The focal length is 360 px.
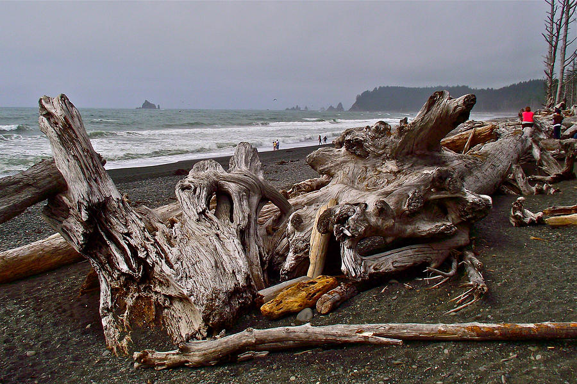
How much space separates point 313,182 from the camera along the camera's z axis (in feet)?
19.8

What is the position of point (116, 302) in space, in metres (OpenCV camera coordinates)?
(-1.52, 0.98, 3.20)

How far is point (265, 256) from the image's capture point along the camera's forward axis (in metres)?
3.96

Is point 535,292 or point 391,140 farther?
point 391,140

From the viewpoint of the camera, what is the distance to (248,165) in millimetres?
5281

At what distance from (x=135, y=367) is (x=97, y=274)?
1249 mm

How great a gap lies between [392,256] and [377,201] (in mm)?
558

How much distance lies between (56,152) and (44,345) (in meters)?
1.71

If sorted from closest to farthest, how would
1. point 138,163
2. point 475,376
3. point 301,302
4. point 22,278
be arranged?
point 475,376
point 301,302
point 22,278
point 138,163

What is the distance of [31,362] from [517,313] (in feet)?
12.0

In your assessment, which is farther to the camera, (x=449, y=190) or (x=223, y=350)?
(x=449, y=190)

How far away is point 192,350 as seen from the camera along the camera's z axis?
2555 mm

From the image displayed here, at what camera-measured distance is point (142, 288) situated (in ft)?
10.4

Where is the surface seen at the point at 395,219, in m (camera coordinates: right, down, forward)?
(1.08, 0.28, 3.65)

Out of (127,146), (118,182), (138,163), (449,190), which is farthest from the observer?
(127,146)

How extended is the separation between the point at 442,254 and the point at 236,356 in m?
2.26

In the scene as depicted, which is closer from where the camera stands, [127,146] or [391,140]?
[391,140]

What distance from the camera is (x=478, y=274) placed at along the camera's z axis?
9.96 feet

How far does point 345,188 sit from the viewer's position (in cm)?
482

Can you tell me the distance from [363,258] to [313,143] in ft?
80.5

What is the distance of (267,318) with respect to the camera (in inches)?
123

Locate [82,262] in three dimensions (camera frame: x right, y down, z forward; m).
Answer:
(-2.77, 0.95, 4.86)

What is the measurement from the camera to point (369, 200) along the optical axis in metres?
3.90
